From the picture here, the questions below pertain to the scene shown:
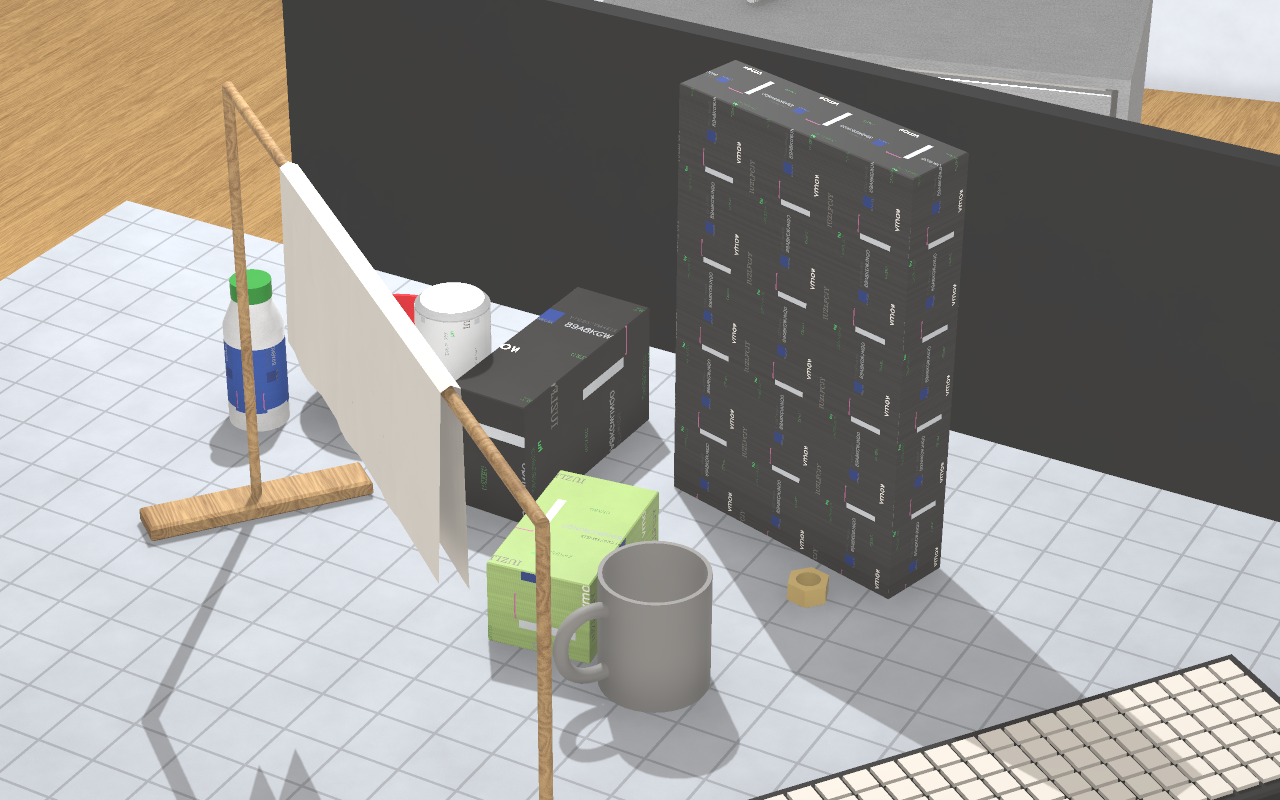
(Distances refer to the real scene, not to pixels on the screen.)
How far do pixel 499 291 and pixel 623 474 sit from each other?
57.7cm

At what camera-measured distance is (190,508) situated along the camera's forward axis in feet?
6.666

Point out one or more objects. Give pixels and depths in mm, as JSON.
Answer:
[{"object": "nut", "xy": [808, 587], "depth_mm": 1950}, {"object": "mug", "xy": [647, 628], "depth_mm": 1820}]

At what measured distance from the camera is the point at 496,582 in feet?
6.210

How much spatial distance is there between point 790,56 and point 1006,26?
1015mm

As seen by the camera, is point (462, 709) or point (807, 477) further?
point (807, 477)

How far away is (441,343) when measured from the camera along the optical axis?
79.93 inches

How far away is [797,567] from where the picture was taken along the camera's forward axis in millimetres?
1995

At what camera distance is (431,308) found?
202.8cm

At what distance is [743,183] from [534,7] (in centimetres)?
61.7

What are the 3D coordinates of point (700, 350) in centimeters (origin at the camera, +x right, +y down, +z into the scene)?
(4.1, -3.4, 200.6)

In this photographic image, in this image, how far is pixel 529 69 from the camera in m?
2.511

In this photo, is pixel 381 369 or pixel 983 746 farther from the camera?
pixel 983 746

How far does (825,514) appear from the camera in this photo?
6.482 ft

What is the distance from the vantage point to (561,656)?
71.95 inches

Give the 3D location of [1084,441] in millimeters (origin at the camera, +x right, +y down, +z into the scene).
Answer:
(363, 34, 2403)

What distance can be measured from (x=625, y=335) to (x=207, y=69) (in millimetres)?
2467

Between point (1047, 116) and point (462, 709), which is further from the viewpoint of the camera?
point (1047, 116)
